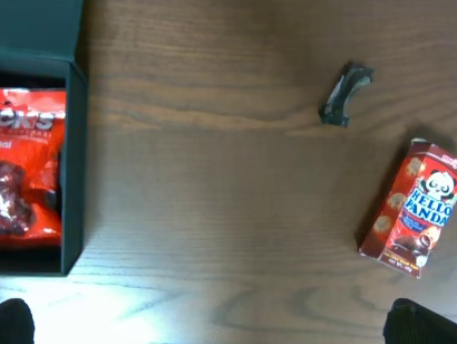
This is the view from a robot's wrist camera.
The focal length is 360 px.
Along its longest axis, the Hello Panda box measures 0.139 metres.
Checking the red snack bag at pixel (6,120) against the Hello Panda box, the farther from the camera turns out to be the Hello Panda box.
